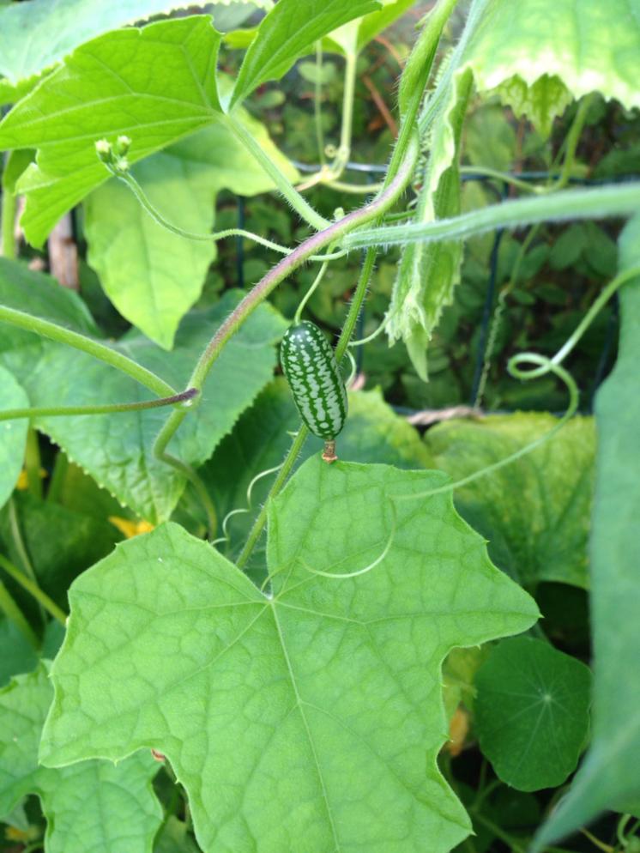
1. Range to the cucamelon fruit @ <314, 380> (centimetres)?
roughly 24.6 centimetres
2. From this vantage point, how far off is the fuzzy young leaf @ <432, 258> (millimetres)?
roughly 276 millimetres
